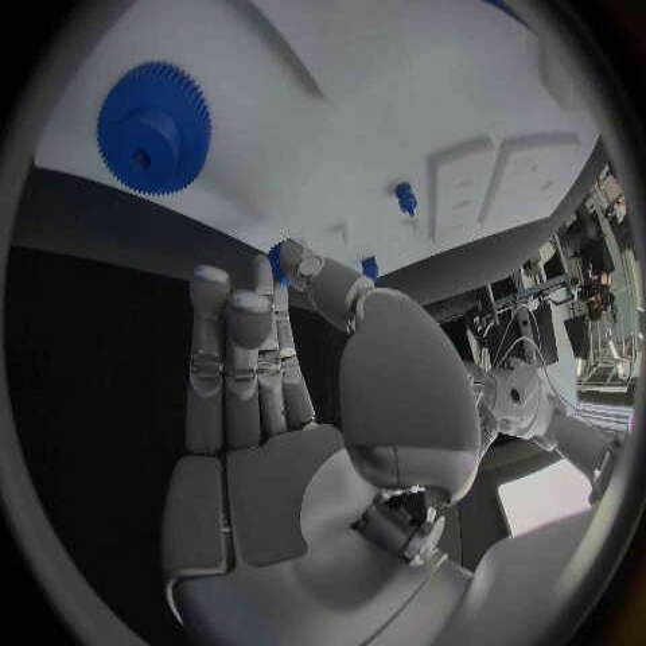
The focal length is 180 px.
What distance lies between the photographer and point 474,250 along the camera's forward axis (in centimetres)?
23.5

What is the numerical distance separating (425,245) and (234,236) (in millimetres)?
224

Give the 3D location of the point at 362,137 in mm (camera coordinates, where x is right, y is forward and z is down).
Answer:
(27, 84, -86)

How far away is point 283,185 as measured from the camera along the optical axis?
0.356 feet

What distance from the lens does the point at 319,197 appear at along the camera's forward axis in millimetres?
124

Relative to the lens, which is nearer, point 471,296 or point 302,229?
point 302,229

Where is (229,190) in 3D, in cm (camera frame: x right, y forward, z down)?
(-5.9, 10.1, -7.0)

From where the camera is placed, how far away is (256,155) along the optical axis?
0.277 feet

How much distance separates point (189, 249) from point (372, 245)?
0.643ft

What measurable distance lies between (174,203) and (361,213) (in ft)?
0.485

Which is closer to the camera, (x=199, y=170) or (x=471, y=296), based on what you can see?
(x=199, y=170)

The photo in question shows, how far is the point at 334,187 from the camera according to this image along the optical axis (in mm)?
117

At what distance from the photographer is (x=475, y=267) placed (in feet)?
1.002

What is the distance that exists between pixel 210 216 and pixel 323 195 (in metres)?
0.086

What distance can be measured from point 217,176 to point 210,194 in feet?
0.046

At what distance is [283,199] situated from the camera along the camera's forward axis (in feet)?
0.395

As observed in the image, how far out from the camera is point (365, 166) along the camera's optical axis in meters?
0.102

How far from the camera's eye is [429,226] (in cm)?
16.8

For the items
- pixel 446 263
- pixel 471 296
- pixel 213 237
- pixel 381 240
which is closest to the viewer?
pixel 213 237

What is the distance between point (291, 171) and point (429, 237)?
17.6 cm

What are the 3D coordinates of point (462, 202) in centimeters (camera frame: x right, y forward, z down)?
(13.4, 12.2, -8.8)

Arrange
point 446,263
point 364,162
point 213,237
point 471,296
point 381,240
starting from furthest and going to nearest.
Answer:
1. point 471,296
2. point 446,263
3. point 381,240
4. point 213,237
5. point 364,162
